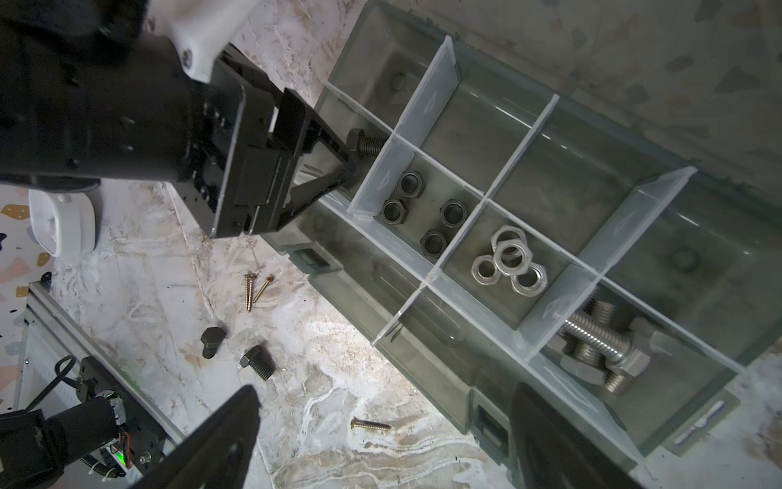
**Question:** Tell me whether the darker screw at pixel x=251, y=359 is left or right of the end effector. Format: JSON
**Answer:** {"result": "left"}

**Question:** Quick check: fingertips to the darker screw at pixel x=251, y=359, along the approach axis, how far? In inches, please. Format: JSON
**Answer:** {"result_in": 5.8}

